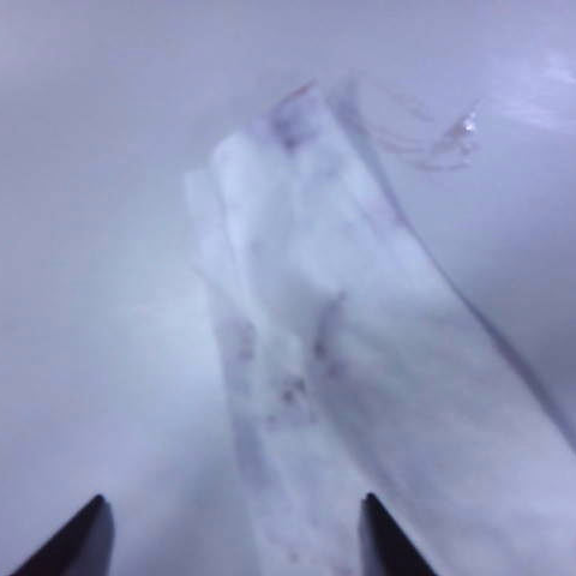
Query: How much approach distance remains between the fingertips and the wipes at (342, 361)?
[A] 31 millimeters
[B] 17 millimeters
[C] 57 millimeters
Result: [C] 57 millimeters
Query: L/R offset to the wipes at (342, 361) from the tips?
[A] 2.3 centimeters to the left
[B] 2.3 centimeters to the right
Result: [B] 2.3 centimeters to the right
